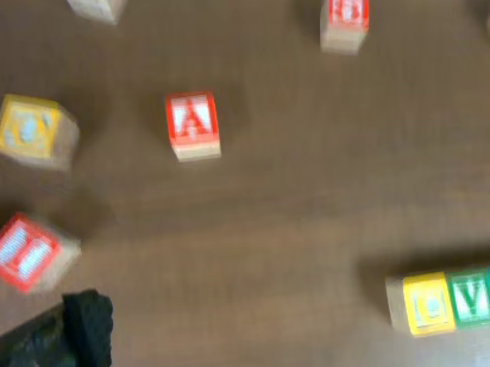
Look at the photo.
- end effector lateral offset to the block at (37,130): left by 15.6 cm
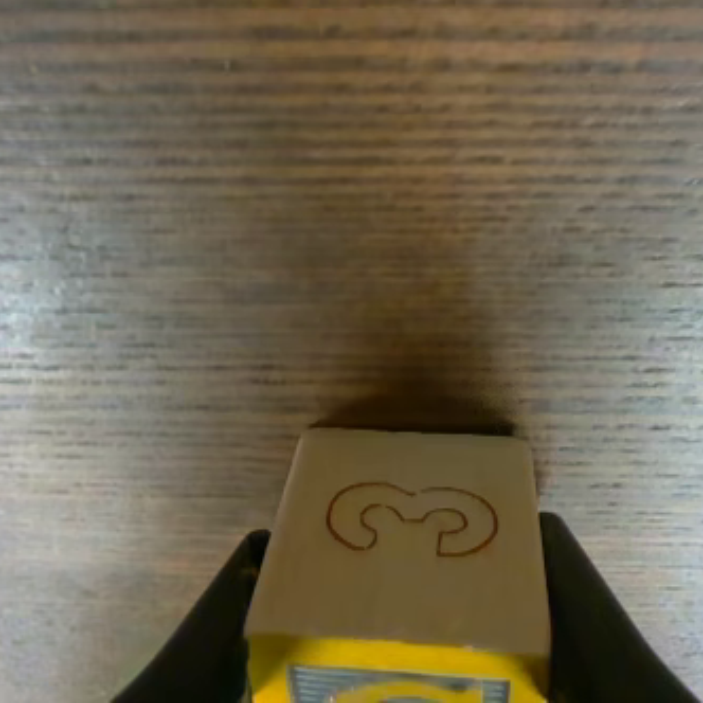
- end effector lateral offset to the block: right by 0.2 cm
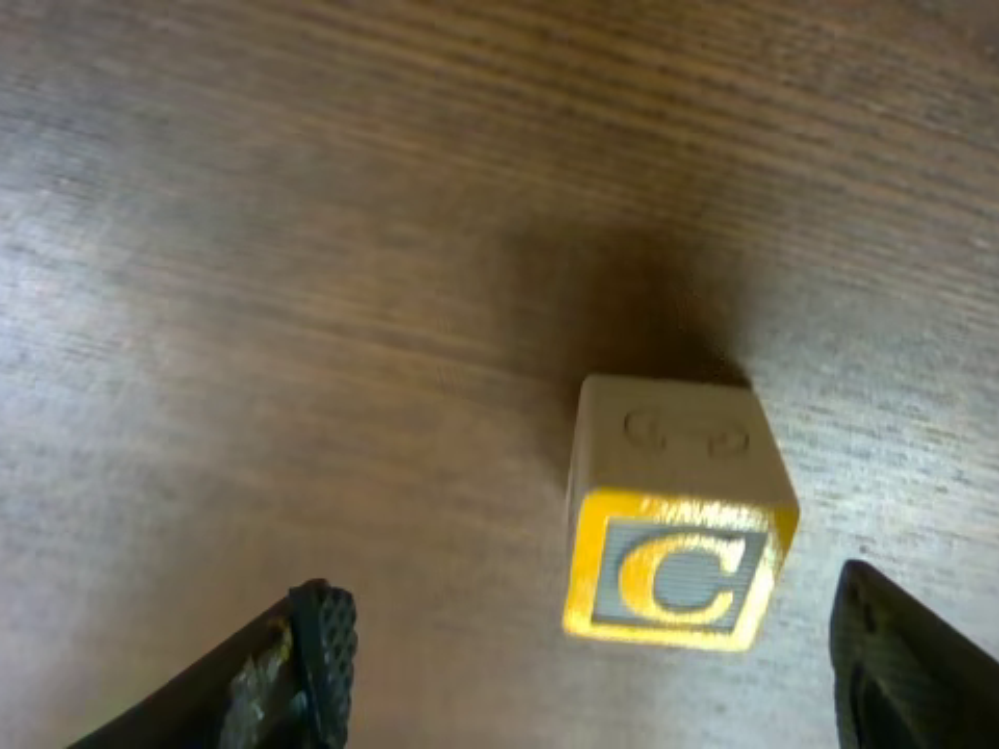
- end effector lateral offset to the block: right by 1.6 cm
